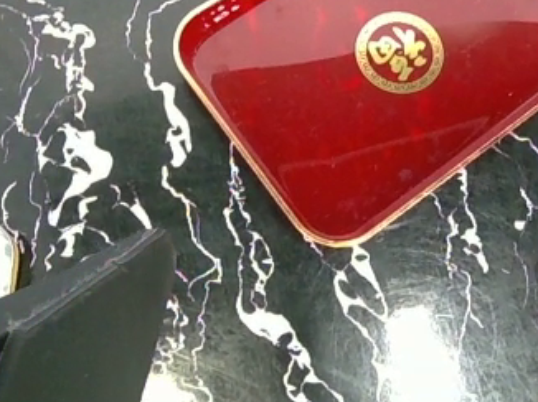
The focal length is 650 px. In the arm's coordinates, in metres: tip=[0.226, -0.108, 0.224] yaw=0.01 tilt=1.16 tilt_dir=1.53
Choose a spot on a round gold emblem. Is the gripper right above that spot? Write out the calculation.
Round gold emblem: at (400, 53)
Where the gripper would land: (316, 317)
Error right in the picture ≈ 0.047 m
Error up in the picture ≈ 0.161 m
Picture right, in the arm's axes = (cos(yaw), sin(yaw)) = (cos(0.01), sin(0.01)) = (1.000, 0.010)
Picture up, in the arm's axes = (-sin(yaw), cos(yaw)) = (-0.010, 1.000)
Move = error right * picture right + error up * picture up = 0.047 * (1.000, 0.010) + 0.161 * (-0.010, 1.000) = (0.045, 0.161) m
Target = tip + move = (0.226, -0.108) + (0.045, 0.161) = (0.271, 0.053) m
Length of the move = sqrt(0.045^2 + 0.161^2) = 0.167 m
Lined up (within 0.02 m)? 0.167 >= 0.02, so no
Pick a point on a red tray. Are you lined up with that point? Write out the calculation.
Red tray: at (329, 114)
Where the gripper would land: (316, 317)
Error right in the picture ≈ 0.003 m
Error up in the picture ≈ 0.118 m
Picture right, in the arm's axes = (cos(yaw), sin(yaw)) = (cos(0.01), sin(0.01)) = (1.000, 0.010)
Picture up, in the arm's axes = (-sin(yaw), cos(yaw)) = (-0.010, 1.000)
Move = error right * picture right + error up * picture up = 0.003 * (1.000, 0.010) + 0.118 * (-0.010, 1.000) = (0.002, 0.118) m
Target = tip + move = (0.226, -0.108) + (0.002, 0.118) = (0.228, 0.010) m
Length of the move = sqrt(0.002^2 + 0.118^2) = 0.118 m
Lined up (within 0.02 m)? 0.118 >= 0.02, so no
